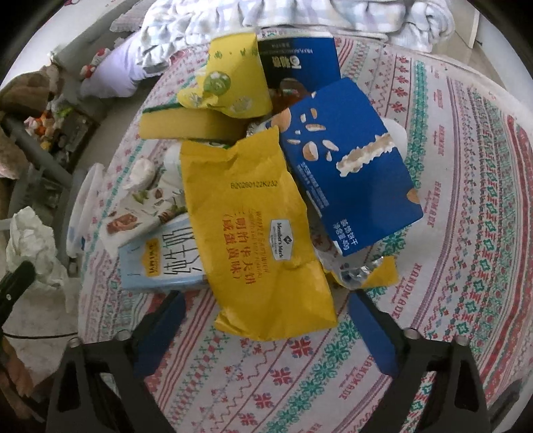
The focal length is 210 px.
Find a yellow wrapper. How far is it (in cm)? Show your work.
Pixel: (245, 203)
Edge pixels: (198, 248), (308, 222)
Size in pixels = sqrt((308 - 198)^2 + (248 - 222)^2) = 113 px
Actual size ≈ 5.9 cm
Distance = focal length * actual size / size in pixels = 210 * 5.9 / 113 = 11.0 cm
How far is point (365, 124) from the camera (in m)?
0.088
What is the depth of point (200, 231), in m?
0.100
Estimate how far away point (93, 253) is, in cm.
20.7
